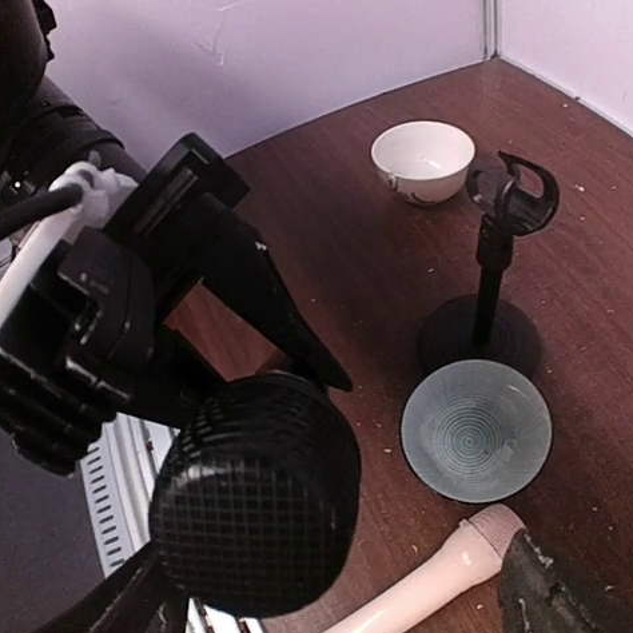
Only counting the approach direction, the pale pink-beige microphone is forward of the fingertip plane by 11.9 centimeters.
Taken left-right from the claw, the pale pink-beige microphone is located 8.8 centimeters to the right.
